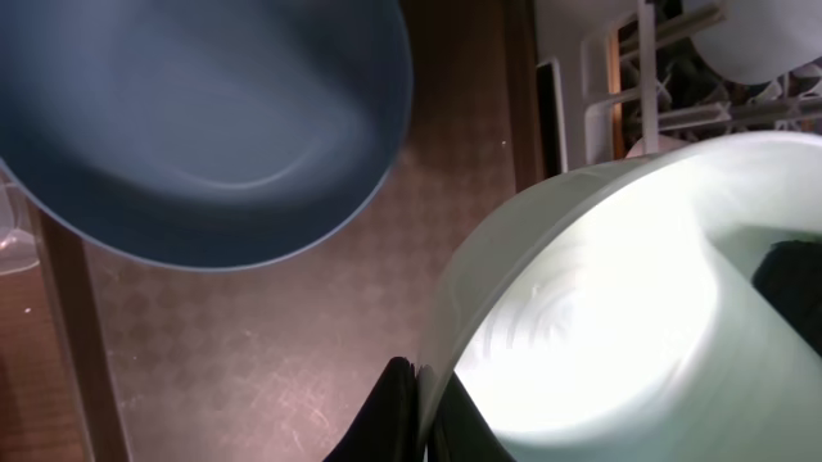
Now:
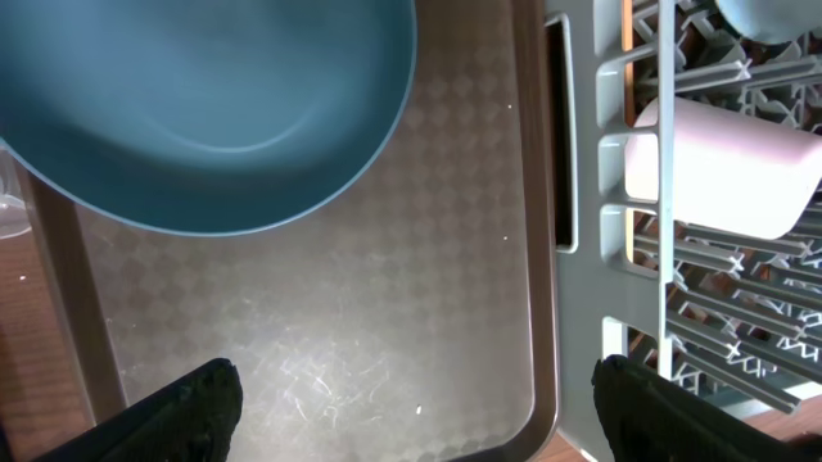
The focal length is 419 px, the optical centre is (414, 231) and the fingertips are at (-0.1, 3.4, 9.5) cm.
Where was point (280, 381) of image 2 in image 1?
[278, 413]
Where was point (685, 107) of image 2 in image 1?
[668, 143]
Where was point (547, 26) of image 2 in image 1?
[538, 67]
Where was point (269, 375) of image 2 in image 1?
[266, 407]
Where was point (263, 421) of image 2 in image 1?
[260, 453]
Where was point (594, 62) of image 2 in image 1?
[582, 102]
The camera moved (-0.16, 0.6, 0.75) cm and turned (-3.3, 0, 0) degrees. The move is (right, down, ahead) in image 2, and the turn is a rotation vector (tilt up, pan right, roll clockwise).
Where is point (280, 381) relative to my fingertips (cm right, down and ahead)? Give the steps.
In image 1: (278, 413)
Lens distortion: small
With the camera's turn undone = (278, 413) rotated by (3.3, 0, 0) degrees = (281, 385)
Disparity in y = 385 - 381 = 4 px, too small to triangulate
Depth by eye ~ 27.2 cm
Right of the camera ~ -8.7 cm
Down from the camera ~ 9.9 cm
From the fingertips = (right, down, depth) - fingertips = (-8.7, 9.9, 27.2) - (-0.1, 3.4, 9.5) = (-8.6, 6.5, 17.7) cm
Is that point where the fingertips would close? no
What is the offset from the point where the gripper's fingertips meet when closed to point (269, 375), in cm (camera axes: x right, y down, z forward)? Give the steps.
In image 1: (266, 407)
Lens distortion: small
With the camera's turn undone = (266, 407) rotated by (3.3, 0, 0) degrees = (269, 379)
Disparity in y = 379 - 375 = 4 px, too small to triangulate
Depth by eye ~ 27.0 cm
Right of the camera = (x - centre x) * depth / focal length = (269 - 414) * 27.0 / 419 = -9.3 cm
Down from the camera = (y - centre y) * depth / focal length = (375 - 231) * 27.0 / 419 = 9.3 cm
From the fingertips = (right, down, depth) - fingertips = (-9.3, 9.3, 27.0) - (-0.1, 3.4, 9.5) = (-9.2, 5.9, 17.5) cm
Is that point where the fingertips would close? no
